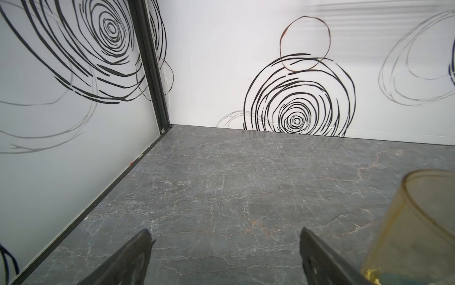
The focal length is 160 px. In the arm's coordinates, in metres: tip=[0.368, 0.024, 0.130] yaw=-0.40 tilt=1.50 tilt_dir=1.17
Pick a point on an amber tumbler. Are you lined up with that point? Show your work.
Amber tumbler: at (411, 253)
Spot straight below the gripper: below the picture
Offset right in the picture ≈ 0.113 m
Offset up in the picture ≈ -0.005 m, after correcting for the viewing angle (in raw pixels, the point is above the landing spot)
Picture right, in the arm's axes = (cos(yaw), sin(yaw)) = (cos(-0.40), sin(-0.40)) = (0.921, -0.389)
Picture up, in the arm's axes = (-sin(yaw), cos(yaw)) = (0.389, 0.921)
Move = offset right × picture right + offset up × picture up = 0.113 × (0.921, -0.389) + (-0.005) × (0.389, 0.921) = (0.102, -0.049) m
Goal = tip + move = (0.368, 0.024) + (0.102, -0.049) = (0.470, -0.025) m
Length of the move = √(0.102² + (-0.049)²) = 0.113 m
Lined up (within 0.02 m)? 0.113 ≥ 0.02, so no
